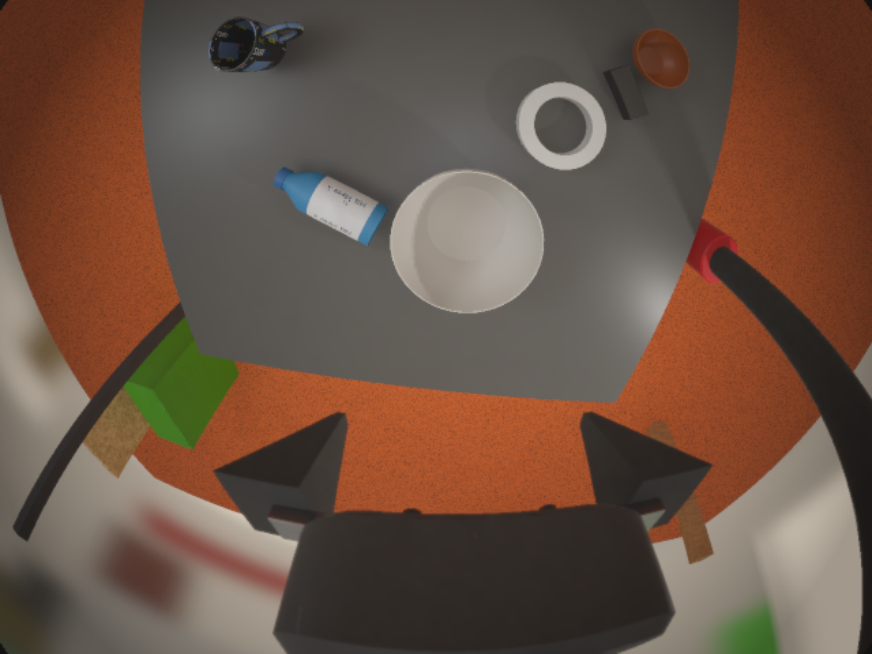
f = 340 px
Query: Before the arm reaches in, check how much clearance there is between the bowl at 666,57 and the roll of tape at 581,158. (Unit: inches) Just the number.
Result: 3.1
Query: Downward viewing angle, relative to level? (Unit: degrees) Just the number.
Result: 54
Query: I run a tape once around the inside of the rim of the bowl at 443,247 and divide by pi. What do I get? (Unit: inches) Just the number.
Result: 6.9
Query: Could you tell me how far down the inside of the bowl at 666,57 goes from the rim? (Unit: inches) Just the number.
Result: 1.4
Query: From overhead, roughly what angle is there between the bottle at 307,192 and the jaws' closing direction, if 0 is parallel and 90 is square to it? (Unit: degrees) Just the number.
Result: 31
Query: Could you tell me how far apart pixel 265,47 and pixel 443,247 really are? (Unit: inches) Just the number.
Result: 14.4
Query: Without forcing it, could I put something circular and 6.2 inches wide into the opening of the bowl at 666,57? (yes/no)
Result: no
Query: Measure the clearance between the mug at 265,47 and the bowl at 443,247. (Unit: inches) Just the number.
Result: 9.9
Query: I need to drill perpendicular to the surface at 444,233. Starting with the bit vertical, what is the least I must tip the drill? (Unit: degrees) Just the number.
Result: 0
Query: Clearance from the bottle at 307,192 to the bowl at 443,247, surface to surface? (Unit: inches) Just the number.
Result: 0.9
